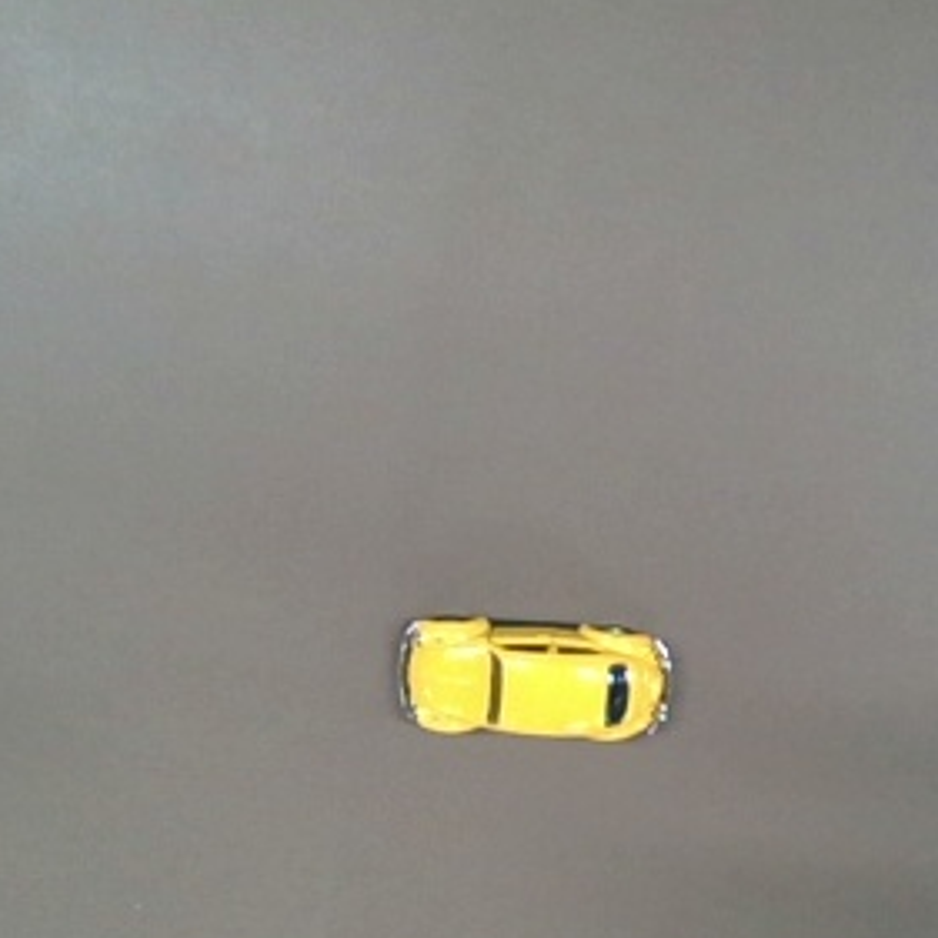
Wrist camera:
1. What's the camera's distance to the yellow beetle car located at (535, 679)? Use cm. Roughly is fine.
The camera is 52 centimetres from the yellow beetle car located at (535, 679).
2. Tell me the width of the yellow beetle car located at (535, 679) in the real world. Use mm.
The yellow beetle car located at (535, 679): about 47 millimetres.
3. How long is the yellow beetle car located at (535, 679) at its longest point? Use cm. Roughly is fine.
around 11 centimetres
